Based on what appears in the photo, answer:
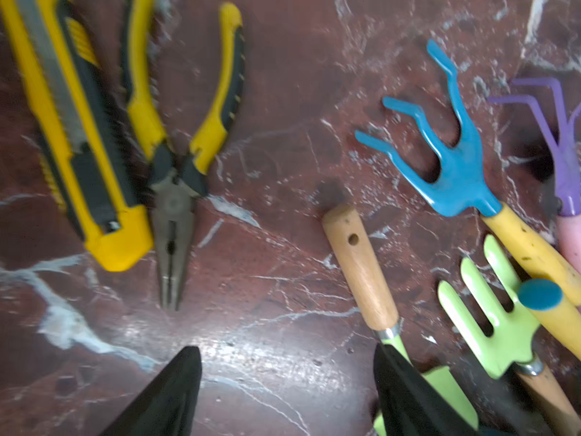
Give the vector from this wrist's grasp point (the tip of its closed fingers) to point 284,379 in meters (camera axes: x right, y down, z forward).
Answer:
(-0.003, 0.056, 0.076)

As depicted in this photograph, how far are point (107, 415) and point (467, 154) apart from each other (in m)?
0.29

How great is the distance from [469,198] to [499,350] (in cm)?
12.1

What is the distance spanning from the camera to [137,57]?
120 mm

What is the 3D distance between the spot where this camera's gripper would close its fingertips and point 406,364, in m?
0.04

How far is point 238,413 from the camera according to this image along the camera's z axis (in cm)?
16.6

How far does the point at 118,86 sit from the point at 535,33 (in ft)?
0.97

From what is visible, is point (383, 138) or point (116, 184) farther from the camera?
point (383, 138)

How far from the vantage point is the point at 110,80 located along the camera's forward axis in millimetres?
131

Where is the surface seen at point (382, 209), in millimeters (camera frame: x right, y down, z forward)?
(66, -6, 176)

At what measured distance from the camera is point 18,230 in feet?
0.42

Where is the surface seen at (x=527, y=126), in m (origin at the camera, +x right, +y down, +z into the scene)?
(0.189, -0.068, 0.197)

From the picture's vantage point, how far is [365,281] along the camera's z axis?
15.3 centimetres

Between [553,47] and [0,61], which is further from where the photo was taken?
[553,47]

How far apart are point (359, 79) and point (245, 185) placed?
10.0cm

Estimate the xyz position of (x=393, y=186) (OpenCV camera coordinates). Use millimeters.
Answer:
(73, -21, 176)

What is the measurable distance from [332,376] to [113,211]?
0.571 feet

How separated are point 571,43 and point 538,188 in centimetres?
10.9

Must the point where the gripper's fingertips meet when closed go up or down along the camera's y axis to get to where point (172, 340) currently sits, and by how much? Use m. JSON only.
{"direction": "down", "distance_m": 0.022}

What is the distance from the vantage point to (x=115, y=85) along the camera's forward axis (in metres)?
0.13

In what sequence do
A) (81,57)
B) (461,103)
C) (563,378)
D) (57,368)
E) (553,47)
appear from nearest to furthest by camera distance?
(81,57) → (57,368) → (461,103) → (553,47) → (563,378)

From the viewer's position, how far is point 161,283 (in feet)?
0.46

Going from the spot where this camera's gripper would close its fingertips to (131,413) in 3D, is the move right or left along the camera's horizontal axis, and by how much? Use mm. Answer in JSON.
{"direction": "left", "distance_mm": 39}

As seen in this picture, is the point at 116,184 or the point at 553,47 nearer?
the point at 116,184

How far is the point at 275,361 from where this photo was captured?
0.554 ft

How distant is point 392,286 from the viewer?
0.18 metres

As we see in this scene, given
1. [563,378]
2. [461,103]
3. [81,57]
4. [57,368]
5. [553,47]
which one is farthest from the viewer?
[563,378]
